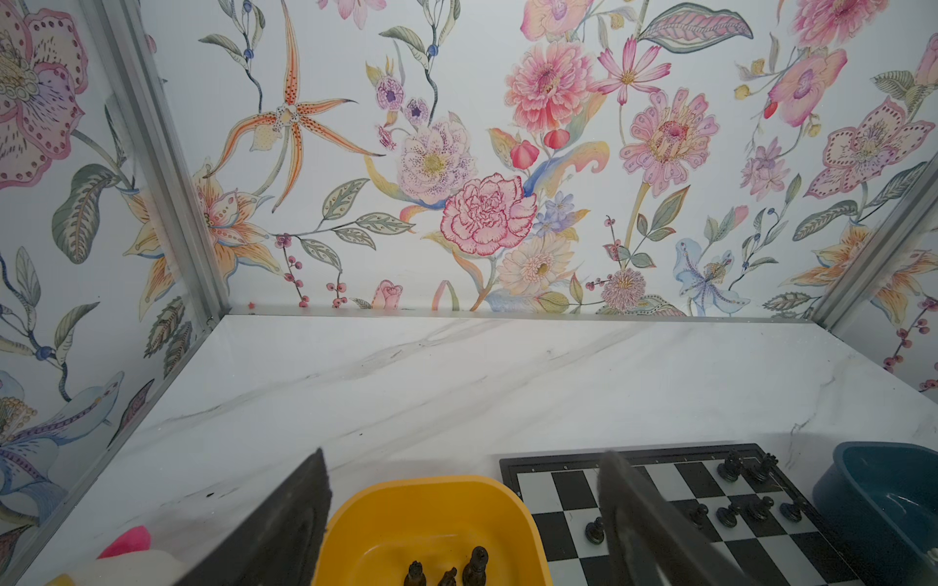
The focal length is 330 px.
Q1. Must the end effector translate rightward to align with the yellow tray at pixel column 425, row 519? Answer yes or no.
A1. no

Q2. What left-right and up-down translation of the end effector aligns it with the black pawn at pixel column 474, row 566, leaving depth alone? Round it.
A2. 0.01 metres right and 0.21 metres down in the gripper's own frame.

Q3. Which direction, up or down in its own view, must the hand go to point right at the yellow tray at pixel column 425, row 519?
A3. Camera frame says down.

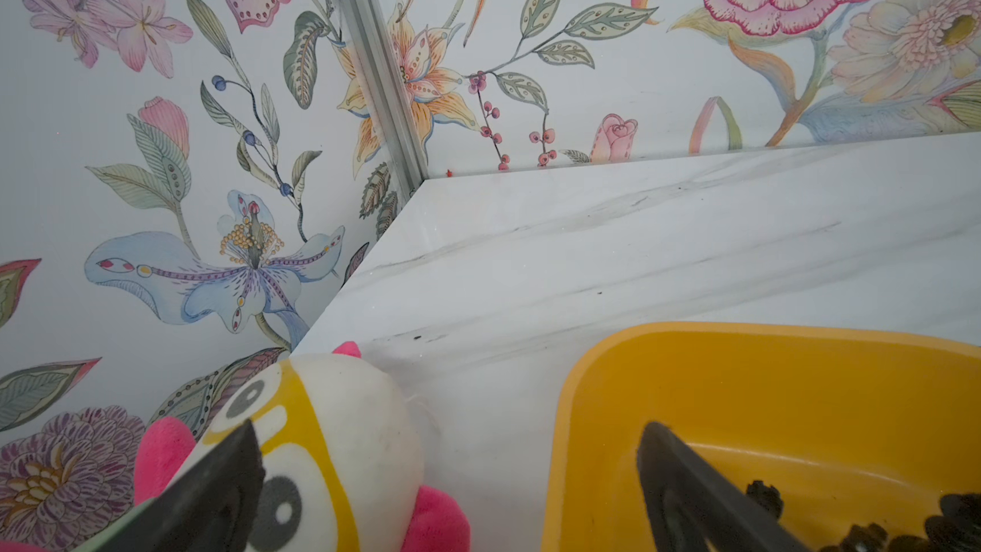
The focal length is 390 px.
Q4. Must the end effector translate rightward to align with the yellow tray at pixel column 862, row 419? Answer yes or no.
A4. yes

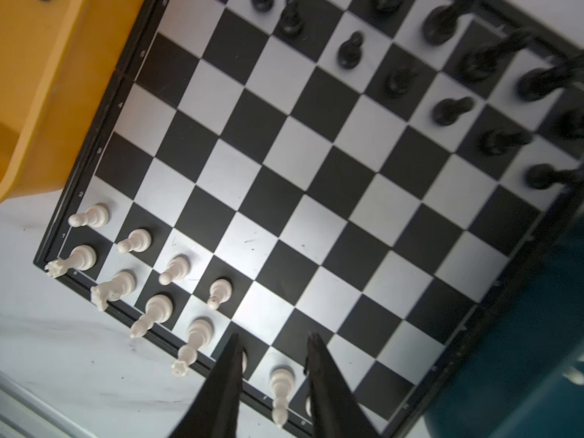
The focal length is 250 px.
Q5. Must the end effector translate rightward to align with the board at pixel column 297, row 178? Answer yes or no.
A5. yes

